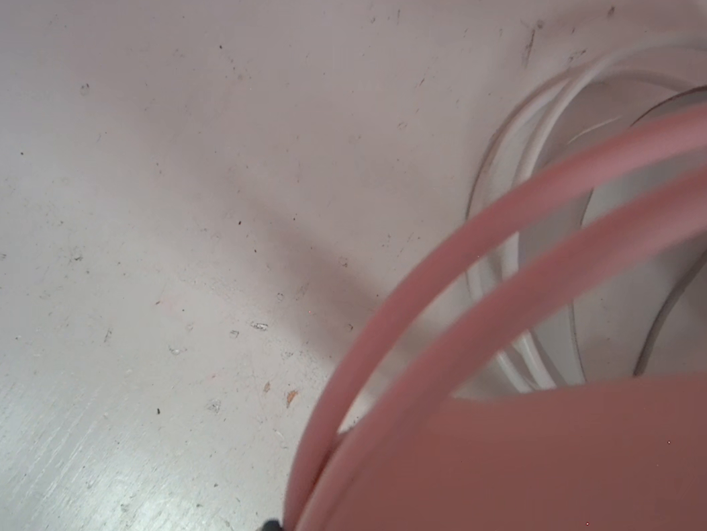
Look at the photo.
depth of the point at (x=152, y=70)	17.8 centimeters
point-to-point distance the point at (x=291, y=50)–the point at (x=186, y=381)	14.2 centimeters
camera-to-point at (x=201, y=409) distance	19.0 centimeters
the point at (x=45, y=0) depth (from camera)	16.2 centimeters
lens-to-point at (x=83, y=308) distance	17.0 centimeters
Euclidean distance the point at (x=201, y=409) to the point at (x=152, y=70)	13.5 centimeters
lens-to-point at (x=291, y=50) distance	19.9 centimeters
